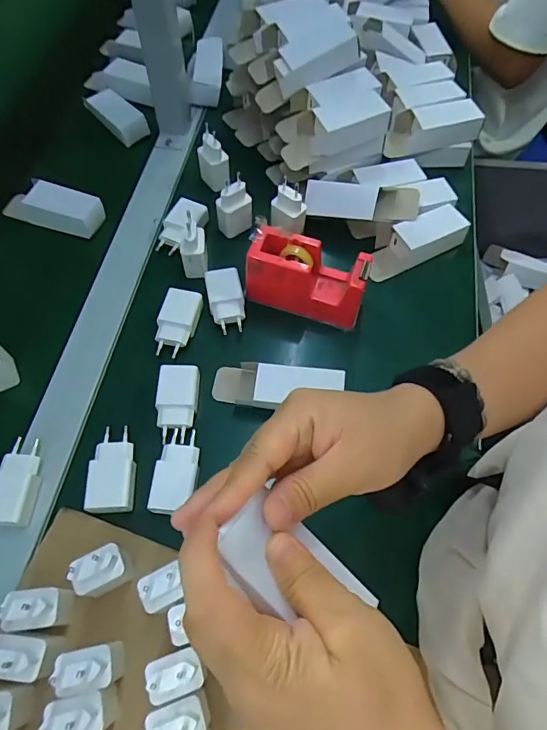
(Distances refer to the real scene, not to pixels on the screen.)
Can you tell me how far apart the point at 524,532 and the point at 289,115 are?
558mm

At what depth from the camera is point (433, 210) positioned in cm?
56.9

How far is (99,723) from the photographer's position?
325 mm

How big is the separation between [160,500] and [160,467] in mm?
31

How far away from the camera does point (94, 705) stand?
0.33 meters

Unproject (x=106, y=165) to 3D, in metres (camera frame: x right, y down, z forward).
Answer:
(-0.256, -0.305, 0.713)

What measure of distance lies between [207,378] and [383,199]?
30.3cm

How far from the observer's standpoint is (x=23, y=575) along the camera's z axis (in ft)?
1.34

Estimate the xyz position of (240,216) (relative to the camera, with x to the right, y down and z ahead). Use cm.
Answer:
(-4.0, -18.2, 56.8)

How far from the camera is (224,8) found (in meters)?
0.96

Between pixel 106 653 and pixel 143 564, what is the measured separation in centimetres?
7.9

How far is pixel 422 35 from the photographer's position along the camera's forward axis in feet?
2.46

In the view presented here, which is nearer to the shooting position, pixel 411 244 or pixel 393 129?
pixel 411 244

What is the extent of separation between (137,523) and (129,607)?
0.226 feet

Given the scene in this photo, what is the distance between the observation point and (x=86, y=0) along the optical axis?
2.559 ft

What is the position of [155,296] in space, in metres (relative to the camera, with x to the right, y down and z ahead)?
(-0.138, -0.080, 0.543)

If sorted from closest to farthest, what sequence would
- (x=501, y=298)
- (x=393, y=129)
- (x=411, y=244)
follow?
(x=411, y=244) < (x=393, y=129) < (x=501, y=298)

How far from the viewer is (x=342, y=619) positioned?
17.9 centimetres

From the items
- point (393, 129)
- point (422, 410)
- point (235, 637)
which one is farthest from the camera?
point (393, 129)

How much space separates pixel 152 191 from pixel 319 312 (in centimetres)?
29.7

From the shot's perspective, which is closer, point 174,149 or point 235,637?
point 235,637

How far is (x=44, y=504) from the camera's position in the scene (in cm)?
43.4

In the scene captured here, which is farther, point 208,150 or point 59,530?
point 208,150
